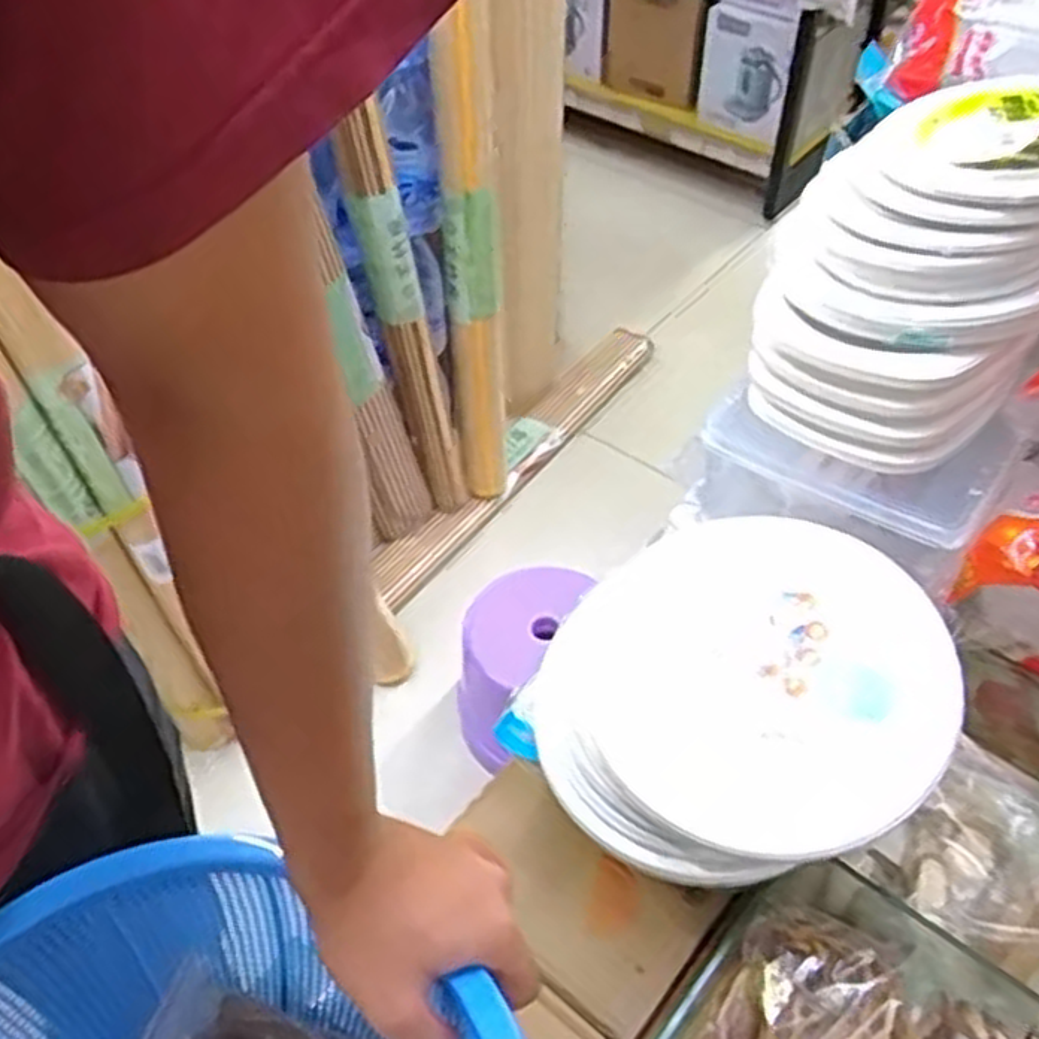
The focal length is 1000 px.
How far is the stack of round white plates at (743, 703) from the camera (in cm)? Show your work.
Opposite edges: (523, 701), (966, 701)
True size ≈ 28.2 cm
Apparent size = 966 − 523 = 443 px
Depth = focal length × true size / apparent size = 1000 × 28.2 / 443 = 63.7 cm
